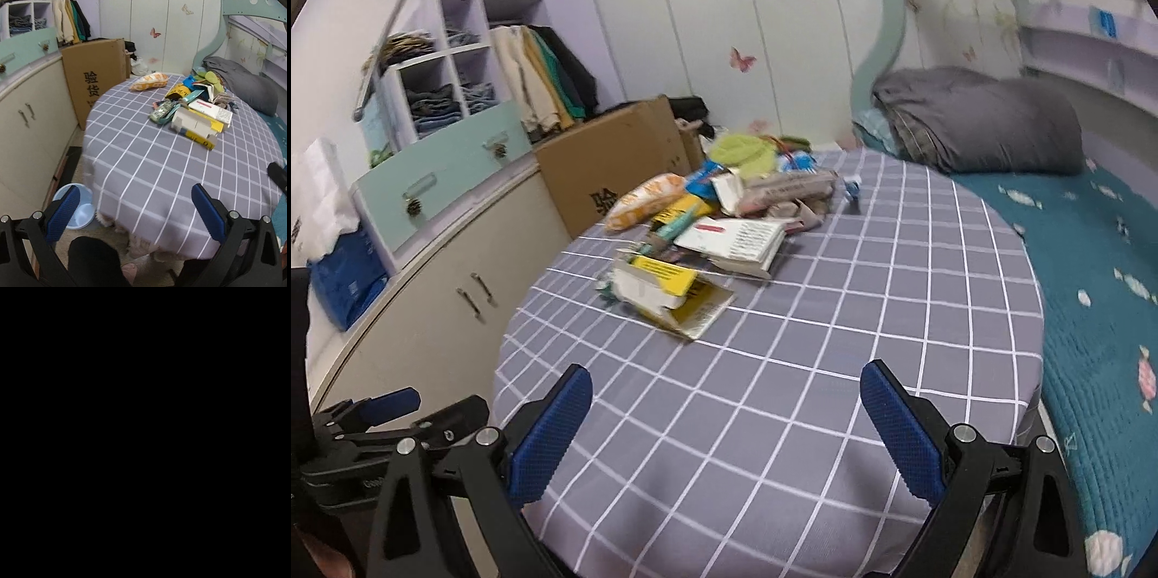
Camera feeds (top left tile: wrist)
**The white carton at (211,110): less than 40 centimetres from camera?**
yes

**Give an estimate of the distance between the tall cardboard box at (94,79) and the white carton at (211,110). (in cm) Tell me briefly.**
approx 91.4 centimetres

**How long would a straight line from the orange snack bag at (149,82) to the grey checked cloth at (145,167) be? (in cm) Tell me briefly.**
My estimate is 26.0 centimetres.

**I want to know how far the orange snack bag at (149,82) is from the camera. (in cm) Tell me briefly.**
The camera is 35.6 centimetres from the orange snack bag at (149,82).

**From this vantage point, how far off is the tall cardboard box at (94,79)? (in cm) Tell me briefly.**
It's 90.0 centimetres away.

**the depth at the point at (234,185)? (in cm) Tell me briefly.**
Close to 18.4 centimetres.

